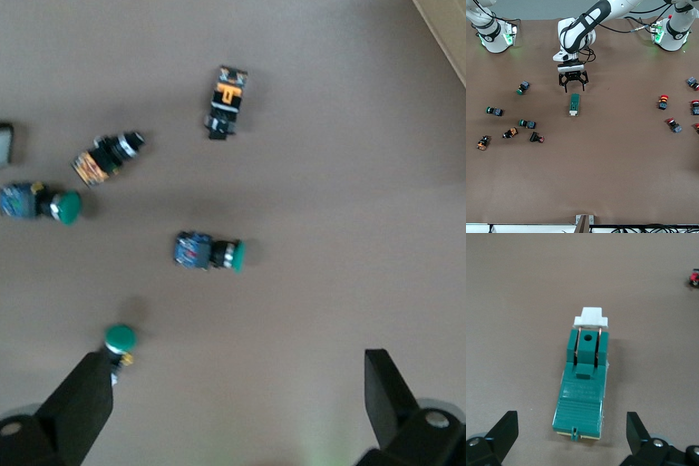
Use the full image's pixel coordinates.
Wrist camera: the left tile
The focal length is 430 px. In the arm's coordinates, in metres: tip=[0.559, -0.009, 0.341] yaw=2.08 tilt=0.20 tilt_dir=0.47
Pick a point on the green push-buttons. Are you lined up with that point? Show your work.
Green push-buttons: at (205, 252)
Where the gripper would land: (256, 159)
Offset right in the picture ~ -0.059 m
Offset up in the picture ~ -0.102 m
Picture right, in the arm's axes = (cos(yaw), sin(yaw)) = (cos(2.08), sin(2.08)) = (-0.487, 0.873)
Picture up, in the arm's axes = (-sin(yaw), cos(yaw)) = (-0.873, -0.487)
Move = offset right * picture right + offset up * picture up = -0.059 * (-0.487, 0.873) + (-0.102) * (-0.873, -0.487) = (0.118, -0.002) m
Goal = tip + move = (0.559, -0.009) + (0.118, -0.002) = (0.677, -0.011) m
Length of the move = sqrt(0.118**2 + (-0.002)**2) = 0.118 m
Lined up (within 0.02 m)? 0.118 >= 0.02, so no
